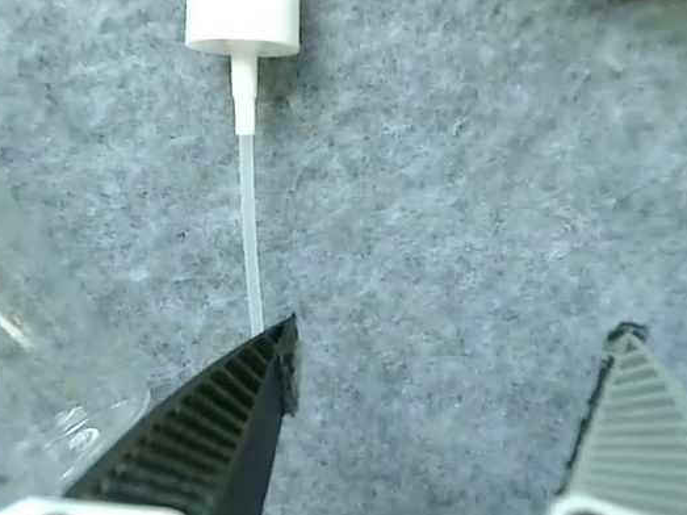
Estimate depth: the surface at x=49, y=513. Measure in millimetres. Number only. 76
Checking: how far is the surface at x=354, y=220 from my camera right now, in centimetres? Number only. 13.8
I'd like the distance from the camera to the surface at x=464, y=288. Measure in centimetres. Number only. 14.1
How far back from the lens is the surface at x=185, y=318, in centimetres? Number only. 14.7
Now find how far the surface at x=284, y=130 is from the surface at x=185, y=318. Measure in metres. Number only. 0.053
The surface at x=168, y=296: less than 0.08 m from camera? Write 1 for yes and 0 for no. 0
